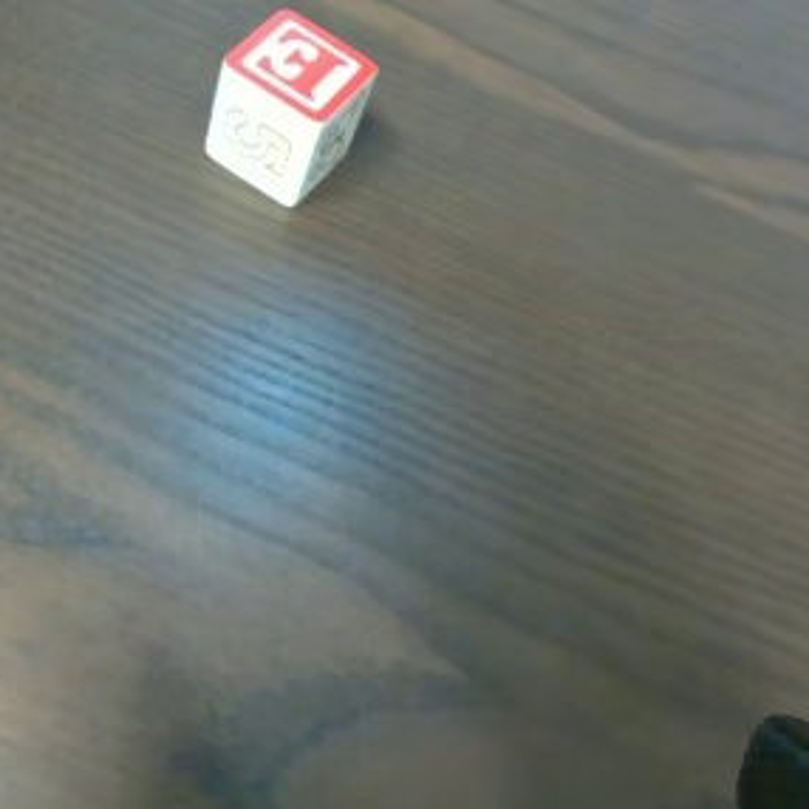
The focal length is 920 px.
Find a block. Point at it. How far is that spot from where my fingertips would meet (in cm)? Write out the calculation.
Where the fingertips would meet: at (278, 797), depth ≈ 9.5 cm
Block: at (298, 80), depth ≈ 22.0 cm
Ahead = object depth − fingertip depth = 22.0 − 9.5 = 12.5 cm
Right of the fingertips ≈ 0.5 cm
Down from the fingertips ≈ -12.6 cm
Distance = √(ahead² + right² + down²) = √(12.5² + 0.5² + (-12.6)²) = 17.8 cm
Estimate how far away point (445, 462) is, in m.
0.219
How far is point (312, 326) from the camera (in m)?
0.227
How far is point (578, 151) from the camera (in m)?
0.277
